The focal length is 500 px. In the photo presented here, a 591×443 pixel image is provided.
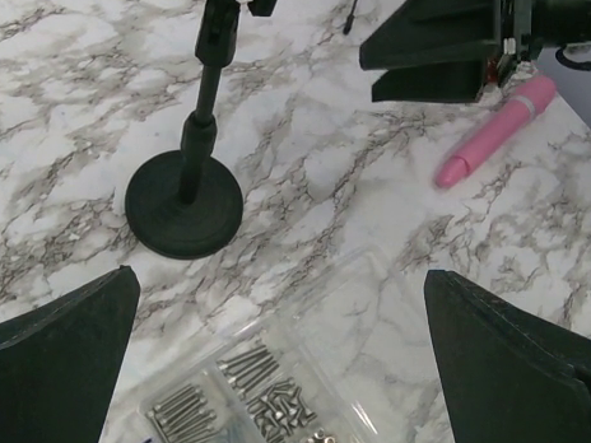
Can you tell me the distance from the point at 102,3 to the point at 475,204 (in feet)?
1.569

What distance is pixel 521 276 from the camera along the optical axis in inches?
22.14

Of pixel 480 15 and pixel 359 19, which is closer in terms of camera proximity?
pixel 480 15

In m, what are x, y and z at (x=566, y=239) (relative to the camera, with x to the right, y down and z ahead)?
(0.333, 0.023, 0.603)

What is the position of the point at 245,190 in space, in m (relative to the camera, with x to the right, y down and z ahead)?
(-0.051, -0.032, 0.506)

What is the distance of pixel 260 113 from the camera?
0.547 m

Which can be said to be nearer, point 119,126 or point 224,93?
point 119,126

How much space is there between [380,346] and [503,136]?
1.006 ft

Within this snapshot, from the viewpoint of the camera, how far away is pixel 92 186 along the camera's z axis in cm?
46.4

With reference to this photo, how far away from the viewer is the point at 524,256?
0.575 meters

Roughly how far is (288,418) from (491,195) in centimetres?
35.5

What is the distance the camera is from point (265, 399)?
1.416ft

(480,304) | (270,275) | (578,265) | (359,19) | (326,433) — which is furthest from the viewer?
(359,19)

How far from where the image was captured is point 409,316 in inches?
19.84

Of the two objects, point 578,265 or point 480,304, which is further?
point 578,265

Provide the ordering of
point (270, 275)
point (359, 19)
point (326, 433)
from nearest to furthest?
point (326, 433) → point (270, 275) → point (359, 19)

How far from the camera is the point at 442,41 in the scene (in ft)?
0.960

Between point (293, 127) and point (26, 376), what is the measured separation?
0.483 m

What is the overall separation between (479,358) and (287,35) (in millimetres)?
558

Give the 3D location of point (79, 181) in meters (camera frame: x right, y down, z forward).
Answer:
(-0.199, -0.037, 0.463)

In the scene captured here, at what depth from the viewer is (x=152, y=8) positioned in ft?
1.839

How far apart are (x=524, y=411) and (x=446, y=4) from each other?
0.266 m

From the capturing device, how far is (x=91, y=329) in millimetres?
117
